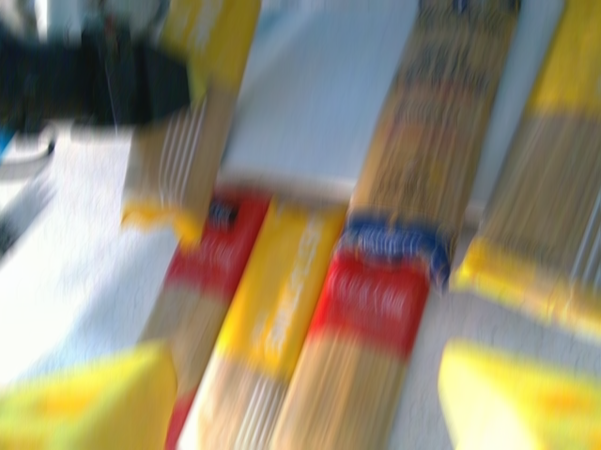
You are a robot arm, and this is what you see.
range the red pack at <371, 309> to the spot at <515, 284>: 10.8 cm
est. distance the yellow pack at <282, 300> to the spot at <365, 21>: 27.2 cm
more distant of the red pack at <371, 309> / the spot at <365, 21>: the spot at <365, 21>
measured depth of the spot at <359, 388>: 26.7 cm
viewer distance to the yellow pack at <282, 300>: 31.0 cm
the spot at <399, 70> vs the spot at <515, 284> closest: the spot at <515, 284>
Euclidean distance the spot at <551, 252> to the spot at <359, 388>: 15.6 cm
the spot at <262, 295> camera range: 31.7 cm
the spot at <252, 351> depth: 30.2 cm
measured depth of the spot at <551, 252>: 20.4 cm
